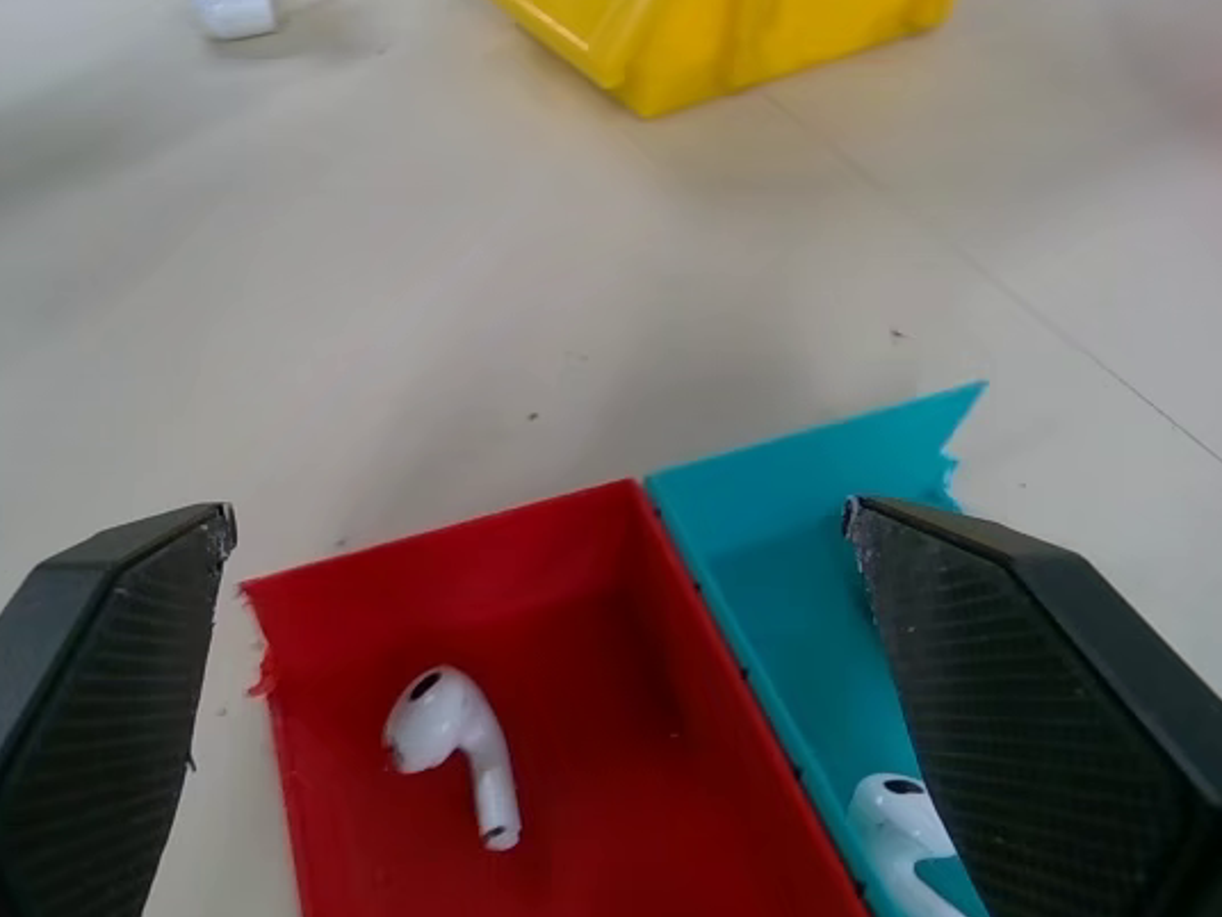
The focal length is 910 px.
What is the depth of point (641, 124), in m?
0.34
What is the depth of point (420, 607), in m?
0.19
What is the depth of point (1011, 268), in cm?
27.6
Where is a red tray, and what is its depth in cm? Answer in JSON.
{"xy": [669, 820], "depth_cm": 16.8}
